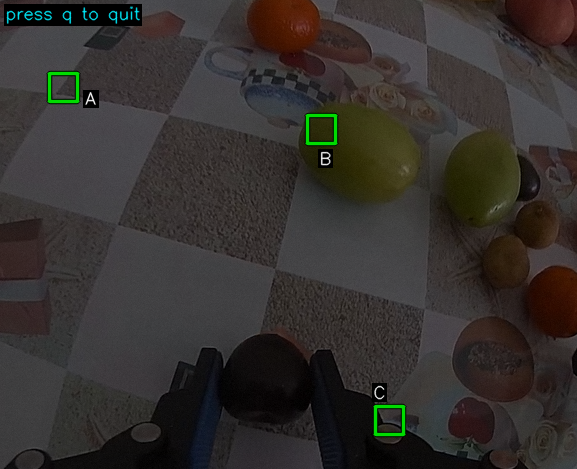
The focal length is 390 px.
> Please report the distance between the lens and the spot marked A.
about 16.8cm
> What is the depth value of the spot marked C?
about 13.2cm
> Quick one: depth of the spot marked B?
about 14.6cm
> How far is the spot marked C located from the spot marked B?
about 11.4cm
